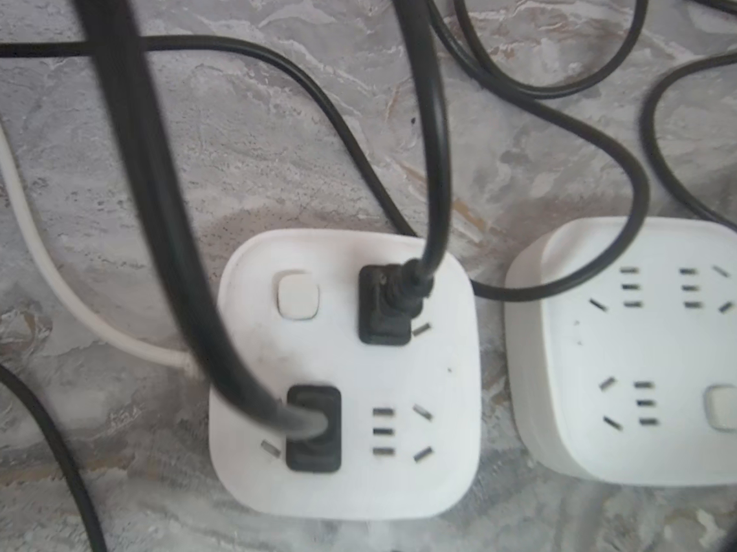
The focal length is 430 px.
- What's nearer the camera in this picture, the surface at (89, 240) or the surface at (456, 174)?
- the surface at (89, 240)
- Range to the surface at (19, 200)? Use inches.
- 6.4 in
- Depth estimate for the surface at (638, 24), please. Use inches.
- 9.7 in
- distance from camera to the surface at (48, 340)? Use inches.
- 6.1 in
